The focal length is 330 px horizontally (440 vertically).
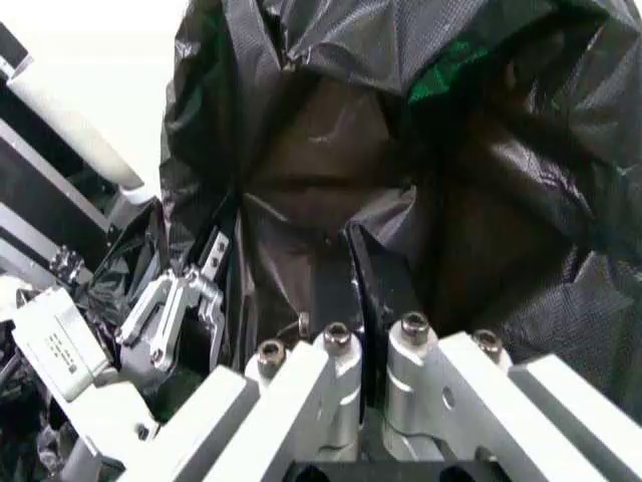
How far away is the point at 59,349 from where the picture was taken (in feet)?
0.563

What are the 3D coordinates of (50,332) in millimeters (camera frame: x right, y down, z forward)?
(-140, 34, 170)

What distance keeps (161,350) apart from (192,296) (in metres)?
0.032

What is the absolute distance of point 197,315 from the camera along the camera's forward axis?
0.710ft

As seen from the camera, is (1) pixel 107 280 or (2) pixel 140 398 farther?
(1) pixel 107 280

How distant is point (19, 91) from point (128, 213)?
40.8cm

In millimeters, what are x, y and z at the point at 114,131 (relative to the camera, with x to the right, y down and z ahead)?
(-446, -192, 717)

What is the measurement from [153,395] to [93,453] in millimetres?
36

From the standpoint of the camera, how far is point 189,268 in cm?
21.5

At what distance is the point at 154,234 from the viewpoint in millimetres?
842

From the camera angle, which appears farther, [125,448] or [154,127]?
[154,127]

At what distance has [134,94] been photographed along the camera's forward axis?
0.638 metres

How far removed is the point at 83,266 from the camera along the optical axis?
1.023m

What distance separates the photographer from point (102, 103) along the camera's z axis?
67.1cm

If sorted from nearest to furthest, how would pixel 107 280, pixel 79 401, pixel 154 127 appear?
pixel 79 401 → pixel 154 127 → pixel 107 280

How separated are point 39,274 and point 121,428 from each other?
1.050 m

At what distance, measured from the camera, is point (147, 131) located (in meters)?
0.697

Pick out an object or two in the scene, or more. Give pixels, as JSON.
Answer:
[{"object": "garbage bag", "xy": [331, 171]}]
